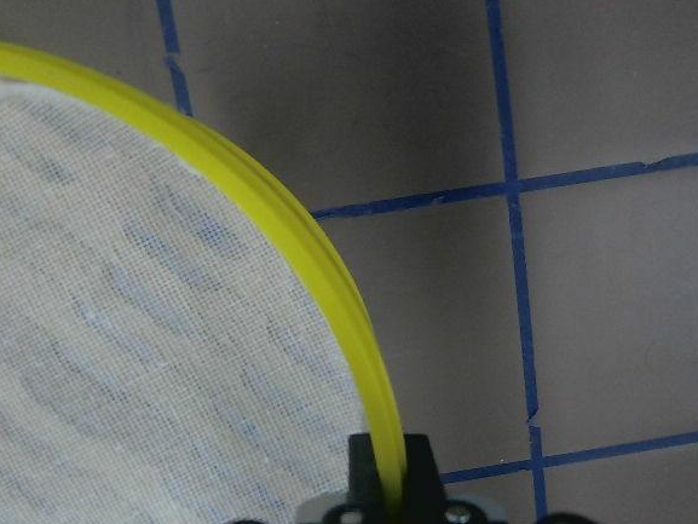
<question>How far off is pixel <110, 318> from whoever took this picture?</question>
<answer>165 mm</answer>
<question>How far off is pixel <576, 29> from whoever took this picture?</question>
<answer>418 mm</answer>
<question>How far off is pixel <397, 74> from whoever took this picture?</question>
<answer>418 mm</answer>
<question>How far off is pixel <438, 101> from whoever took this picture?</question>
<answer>423 mm</answer>
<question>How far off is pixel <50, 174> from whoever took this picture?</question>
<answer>154 mm</answer>
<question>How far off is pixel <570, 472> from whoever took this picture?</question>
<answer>481 mm</answer>
